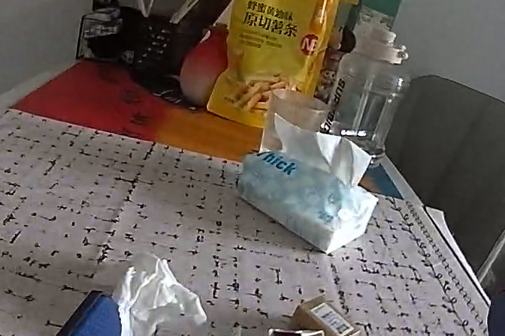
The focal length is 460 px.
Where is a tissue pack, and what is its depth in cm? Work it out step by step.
Pixel: (329, 210)
Edge pixels: (288, 228), (317, 167)
Size in pixels = √((317 - 288)² + (228 - 167)²) = 68 px
Real size ≈ 7.5 cm
Depth = focal length × real size / size in pixels = 460 × 7.5 / 68 = 50.7 cm
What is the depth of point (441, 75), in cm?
115.7
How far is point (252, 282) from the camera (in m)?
0.411
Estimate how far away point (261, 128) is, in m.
0.809
